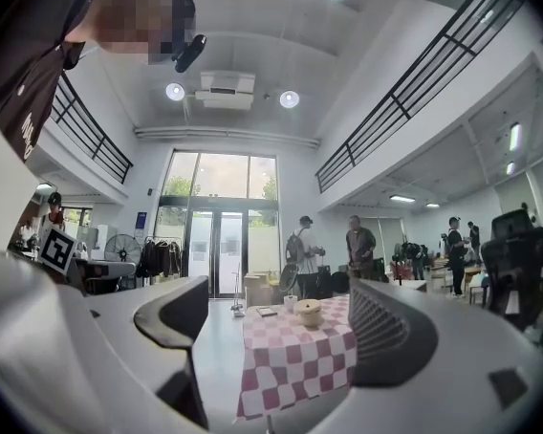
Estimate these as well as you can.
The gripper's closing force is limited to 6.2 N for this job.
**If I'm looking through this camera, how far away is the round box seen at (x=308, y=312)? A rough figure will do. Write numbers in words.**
Sixty-eight centimetres.

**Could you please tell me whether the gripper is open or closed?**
The gripper is open.

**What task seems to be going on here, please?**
Picking up or placing tabletop items

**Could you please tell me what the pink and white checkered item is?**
It is a tablecloth draped over a table.

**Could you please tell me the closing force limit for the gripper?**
6.2 N

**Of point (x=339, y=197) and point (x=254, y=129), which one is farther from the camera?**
Point (x=254, y=129).

